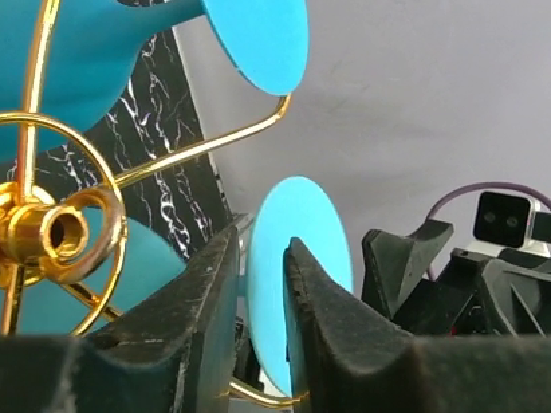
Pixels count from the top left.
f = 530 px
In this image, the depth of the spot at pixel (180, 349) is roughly 7.1 cm.
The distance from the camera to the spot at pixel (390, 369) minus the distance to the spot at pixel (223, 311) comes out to -7.7 cm.
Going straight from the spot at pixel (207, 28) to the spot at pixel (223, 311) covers 65.7 cm.
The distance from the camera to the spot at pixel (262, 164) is 77.2 cm.
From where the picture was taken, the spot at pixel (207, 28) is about 71.2 cm away.
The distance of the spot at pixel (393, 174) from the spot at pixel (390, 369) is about 67.1 cm.
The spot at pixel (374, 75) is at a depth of 64.2 cm.
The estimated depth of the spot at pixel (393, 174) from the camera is 69.4 cm.
